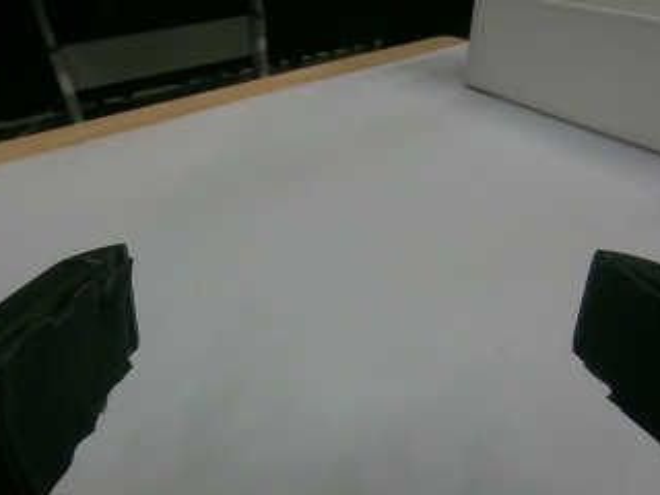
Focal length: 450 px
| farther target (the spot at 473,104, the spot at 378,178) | The spot at 473,104. |
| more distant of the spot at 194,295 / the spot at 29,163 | The spot at 29,163. |
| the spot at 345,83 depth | 49.9 centimeters. |
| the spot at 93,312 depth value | 7.3 centimeters. |
